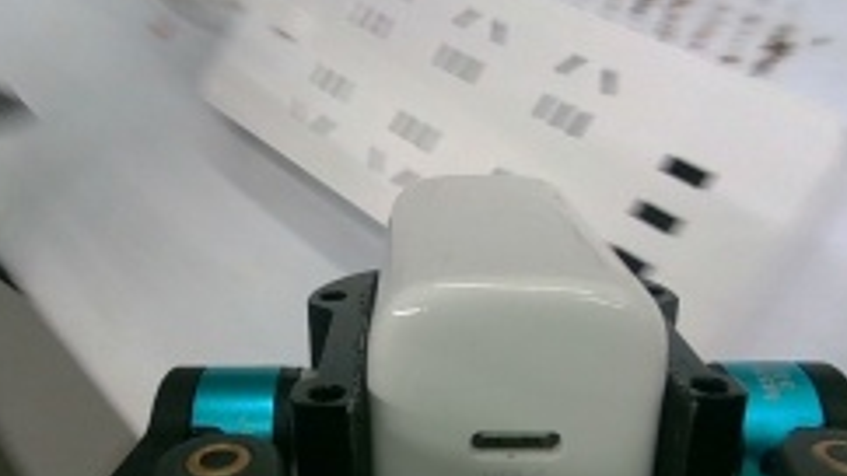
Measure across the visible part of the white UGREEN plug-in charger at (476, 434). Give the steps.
True span ≈ 3.0 cm
Endpoints: (372, 434), (656, 434)
Apparent span = 656 - 372 = 284 px
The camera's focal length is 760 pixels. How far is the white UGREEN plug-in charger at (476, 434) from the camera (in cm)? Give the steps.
Depth = focal length · true span / apparent span = 760 · 3.0 / 284 = 8.0 cm
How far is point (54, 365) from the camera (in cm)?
137.7
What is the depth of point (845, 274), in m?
0.200
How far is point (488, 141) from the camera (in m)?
0.228
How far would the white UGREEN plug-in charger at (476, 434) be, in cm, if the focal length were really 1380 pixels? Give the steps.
Depth = focal length · true span / apparent span = 1380 · 3.0 / 284 = 14.6 cm
